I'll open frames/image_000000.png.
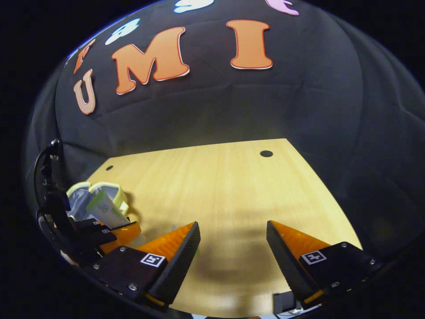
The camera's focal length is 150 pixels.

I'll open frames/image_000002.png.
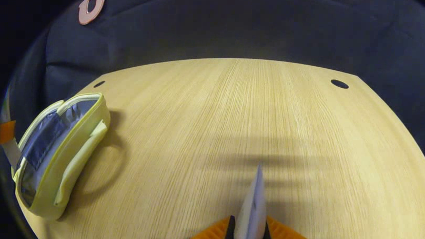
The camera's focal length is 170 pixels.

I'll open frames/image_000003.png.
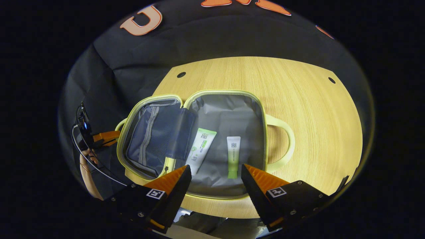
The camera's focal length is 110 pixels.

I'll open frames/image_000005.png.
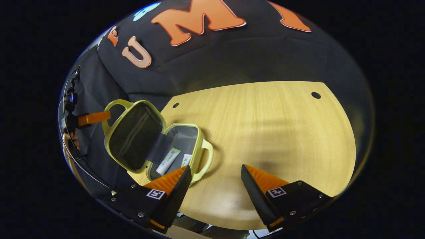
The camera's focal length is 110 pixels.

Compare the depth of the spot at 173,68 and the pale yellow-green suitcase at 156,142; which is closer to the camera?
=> The pale yellow-green suitcase at 156,142 is nearer.
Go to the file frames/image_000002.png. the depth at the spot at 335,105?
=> 0.299 m or so.
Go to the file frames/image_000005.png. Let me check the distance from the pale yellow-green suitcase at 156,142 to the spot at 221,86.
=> Looks like 0.535 m.
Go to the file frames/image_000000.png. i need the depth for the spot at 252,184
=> That's 0.409 m.
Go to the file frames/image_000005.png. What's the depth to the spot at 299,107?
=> Somewhere near 0.342 m.
